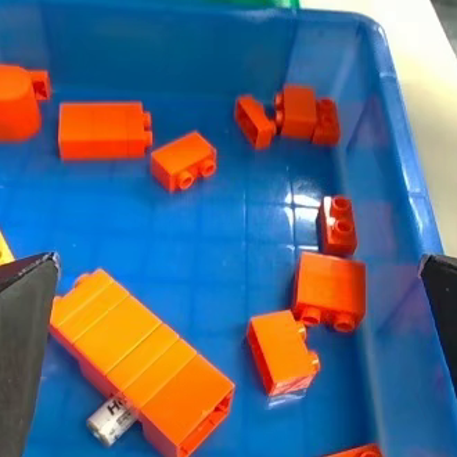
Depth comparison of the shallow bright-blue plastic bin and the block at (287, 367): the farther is the shallow bright-blue plastic bin.
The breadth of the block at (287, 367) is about 22 mm.
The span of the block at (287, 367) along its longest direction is 32 mm.
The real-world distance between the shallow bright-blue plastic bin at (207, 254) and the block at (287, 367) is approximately 71 mm.
